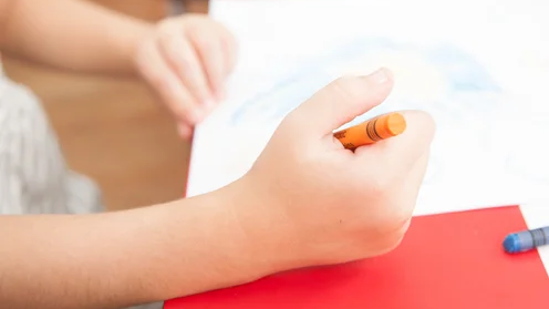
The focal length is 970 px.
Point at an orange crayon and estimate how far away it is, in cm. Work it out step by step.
Location: (372, 131)
Edges: (339, 140), (405, 120)
Size in the image = √((405 − 339)² + (140 − 120)²) = 69 px
True size ≈ 2.3 cm
Depth = focal length × true size ÷ size in the image = 970 × 2.3 ÷ 69 = 32.3 cm
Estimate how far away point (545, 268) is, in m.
0.334
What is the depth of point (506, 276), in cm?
33.3
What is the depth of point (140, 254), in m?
0.339
